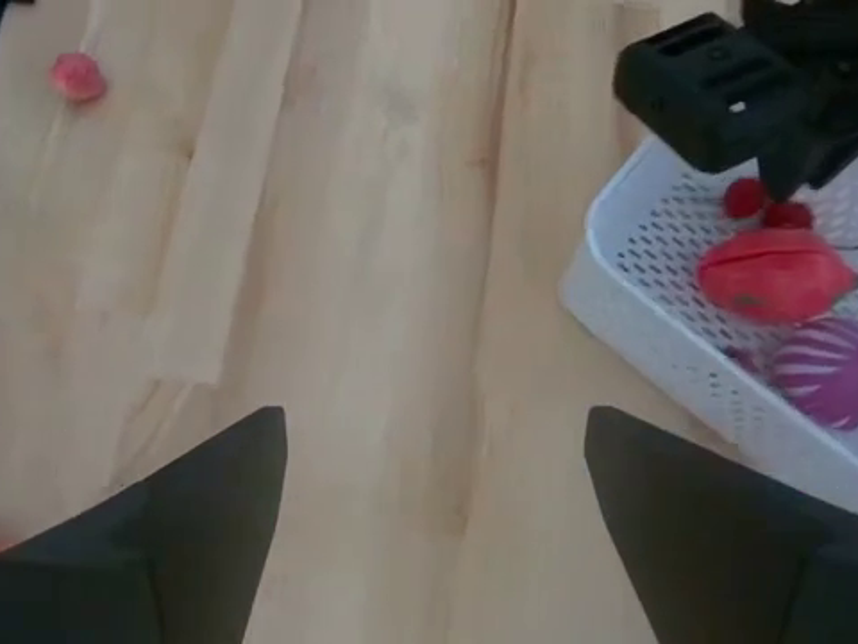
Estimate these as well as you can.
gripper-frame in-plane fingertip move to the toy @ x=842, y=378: Right: 197 mm and down: 59 mm
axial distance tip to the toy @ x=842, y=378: 143 mm
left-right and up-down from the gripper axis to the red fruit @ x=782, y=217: Right: 202 mm and up: 2 mm
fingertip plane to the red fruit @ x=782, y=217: 218 mm
